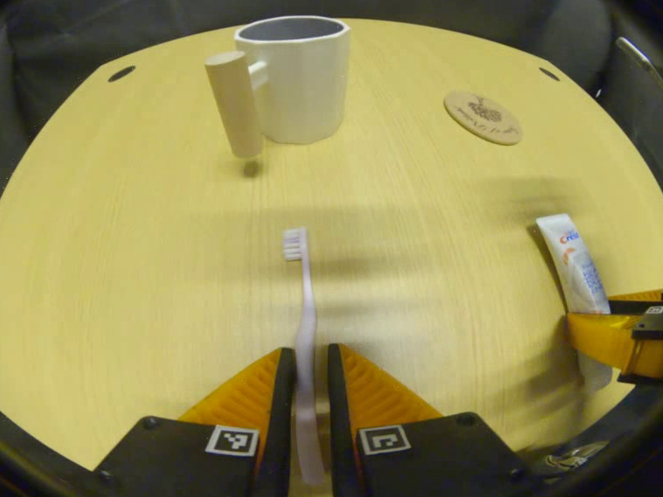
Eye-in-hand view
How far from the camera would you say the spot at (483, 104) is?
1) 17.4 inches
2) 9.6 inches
2) 9.6 inches
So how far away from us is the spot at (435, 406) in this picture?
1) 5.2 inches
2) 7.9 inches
1) 5.2 inches
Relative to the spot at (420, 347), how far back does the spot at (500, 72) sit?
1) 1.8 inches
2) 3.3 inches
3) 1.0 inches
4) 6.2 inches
4) 6.2 inches
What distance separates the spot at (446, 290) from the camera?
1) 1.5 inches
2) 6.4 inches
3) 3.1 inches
2) 6.4 inches
